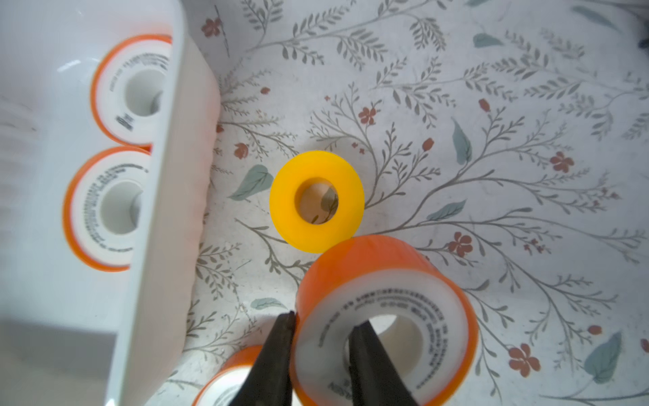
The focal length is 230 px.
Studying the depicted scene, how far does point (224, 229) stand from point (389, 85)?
15.8 centimetres

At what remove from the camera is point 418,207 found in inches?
6.35

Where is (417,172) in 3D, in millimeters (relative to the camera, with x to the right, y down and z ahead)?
(70, -18, 165)

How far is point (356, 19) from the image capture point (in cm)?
18.1

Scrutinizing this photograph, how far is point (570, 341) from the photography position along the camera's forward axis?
0.147 m

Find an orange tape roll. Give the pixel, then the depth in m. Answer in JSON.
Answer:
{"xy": [386, 274], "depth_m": 0.079}

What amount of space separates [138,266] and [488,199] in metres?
0.208

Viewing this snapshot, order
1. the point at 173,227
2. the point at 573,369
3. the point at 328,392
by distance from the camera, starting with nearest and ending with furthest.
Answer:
the point at 328,392, the point at 173,227, the point at 573,369

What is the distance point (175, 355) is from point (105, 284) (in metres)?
0.076

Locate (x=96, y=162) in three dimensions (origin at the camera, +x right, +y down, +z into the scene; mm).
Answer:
(-145, -22, 146)

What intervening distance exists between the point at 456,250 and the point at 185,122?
184 millimetres

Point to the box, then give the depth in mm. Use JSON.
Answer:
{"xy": [165, 176], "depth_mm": 107}

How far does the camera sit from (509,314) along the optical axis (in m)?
0.151

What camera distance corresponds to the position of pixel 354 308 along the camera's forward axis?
81 millimetres

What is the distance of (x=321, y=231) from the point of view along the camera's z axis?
137mm

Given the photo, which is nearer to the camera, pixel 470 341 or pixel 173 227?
pixel 470 341

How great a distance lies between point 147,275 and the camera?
101 millimetres

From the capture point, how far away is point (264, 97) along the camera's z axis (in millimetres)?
175

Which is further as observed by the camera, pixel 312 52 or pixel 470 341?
pixel 312 52
